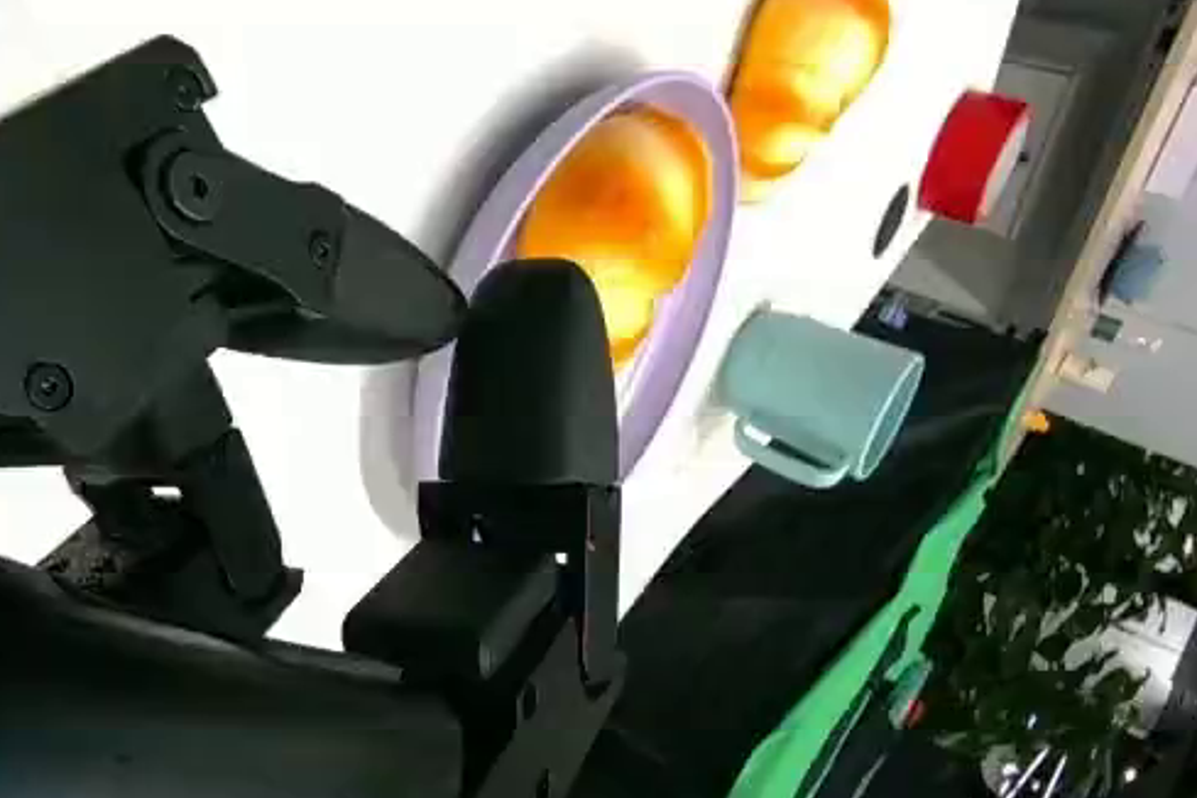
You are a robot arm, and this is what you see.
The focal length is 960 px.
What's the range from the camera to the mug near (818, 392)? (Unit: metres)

0.531m.

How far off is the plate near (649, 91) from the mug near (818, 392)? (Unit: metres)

Just about 0.262m.

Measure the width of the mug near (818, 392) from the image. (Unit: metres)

About 0.112m.

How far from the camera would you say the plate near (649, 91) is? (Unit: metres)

That's 0.317m.

